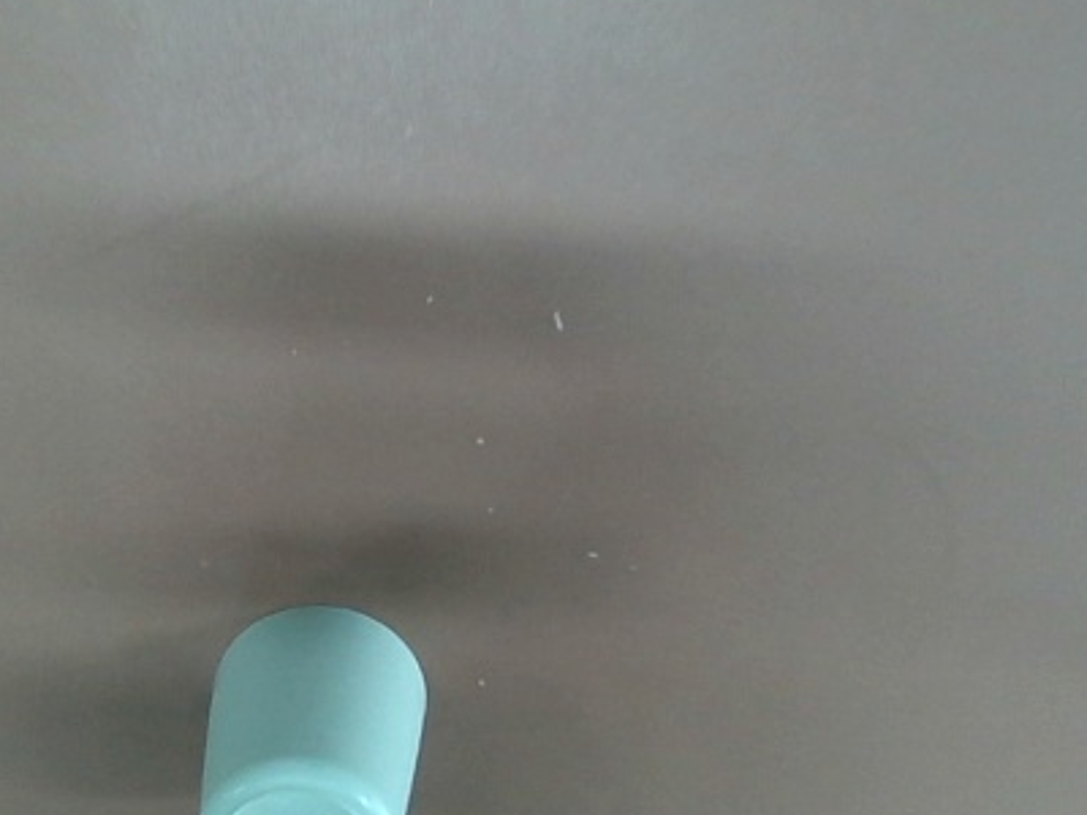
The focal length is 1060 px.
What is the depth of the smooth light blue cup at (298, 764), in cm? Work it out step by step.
True span ≈ 6.2 cm
Endpoints: (207, 751), (412, 781)
Span in the image = sqrt((412 - 207)^2 + (781 - 751)^2) = 207 px
Distance from the camera = focal length * true span / span in the image = 1060 * 6.2 / 207 = 31.7 cm
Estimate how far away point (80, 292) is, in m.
0.325
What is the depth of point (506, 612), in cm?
36.0
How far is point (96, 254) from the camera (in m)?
0.321
